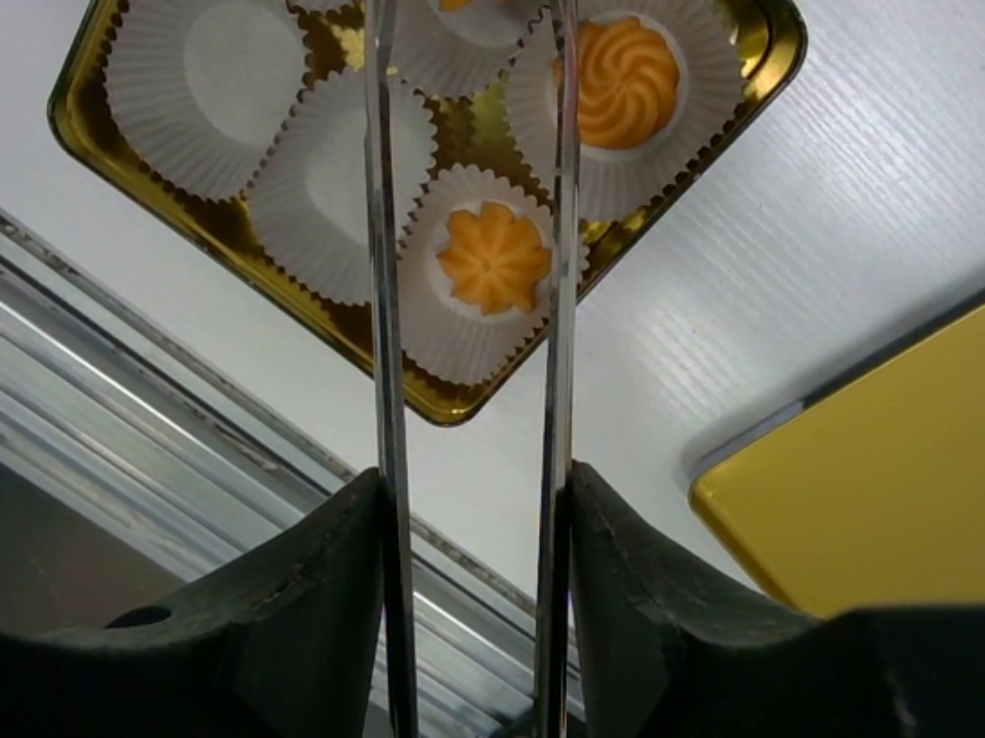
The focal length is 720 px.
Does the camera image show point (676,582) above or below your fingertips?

Below.

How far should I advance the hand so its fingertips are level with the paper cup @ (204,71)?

~6.3 inches.

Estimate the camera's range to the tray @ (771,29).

~7.7 inches.

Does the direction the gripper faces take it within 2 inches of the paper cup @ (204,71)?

Nope.

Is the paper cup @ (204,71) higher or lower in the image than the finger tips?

Higher.

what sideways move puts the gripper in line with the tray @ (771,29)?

3.2 inches to the right.

